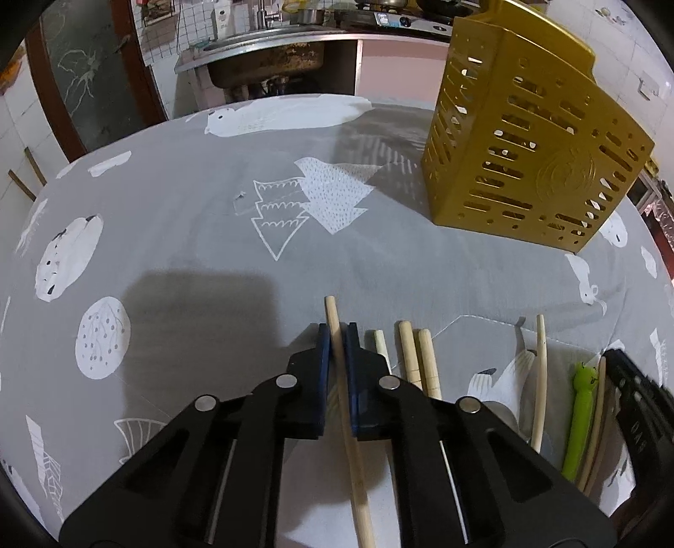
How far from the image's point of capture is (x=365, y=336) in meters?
0.123

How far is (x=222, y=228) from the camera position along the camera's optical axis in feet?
0.500

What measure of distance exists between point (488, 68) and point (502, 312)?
0.426 ft

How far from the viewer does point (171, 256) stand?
14.2cm

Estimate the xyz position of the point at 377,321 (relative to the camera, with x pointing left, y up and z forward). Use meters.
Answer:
(-0.020, -0.026, 0.127)

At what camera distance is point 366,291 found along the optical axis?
0.135 meters

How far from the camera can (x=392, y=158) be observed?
19.5 cm

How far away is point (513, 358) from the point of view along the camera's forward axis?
114 mm

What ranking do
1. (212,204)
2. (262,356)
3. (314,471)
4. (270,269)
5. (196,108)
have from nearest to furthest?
(314,471) → (262,356) → (270,269) → (212,204) → (196,108)

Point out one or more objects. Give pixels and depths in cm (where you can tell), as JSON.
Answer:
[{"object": "green frog pen", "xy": [581, 416]}, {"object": "sink", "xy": [268, 58], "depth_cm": 64.3}, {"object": "grey patterned cloth", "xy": [189, 210], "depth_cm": 16.1}, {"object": "pale wooden chopstick", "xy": [348, 416]}, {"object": "yellow slotted utensil holder", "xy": [535, 148], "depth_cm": 9.8}]

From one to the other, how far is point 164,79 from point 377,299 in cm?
144.1

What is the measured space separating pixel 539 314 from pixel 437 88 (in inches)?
53.07

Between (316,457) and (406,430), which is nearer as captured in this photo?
(406,430)

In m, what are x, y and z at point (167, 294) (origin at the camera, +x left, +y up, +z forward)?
(0.099, -0.015, 0.129)

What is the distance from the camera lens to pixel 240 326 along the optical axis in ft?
0.402

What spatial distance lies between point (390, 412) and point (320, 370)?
0.091 feet

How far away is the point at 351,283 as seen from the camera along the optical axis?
0.449ft

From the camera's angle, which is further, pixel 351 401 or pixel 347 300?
pixel 347 300
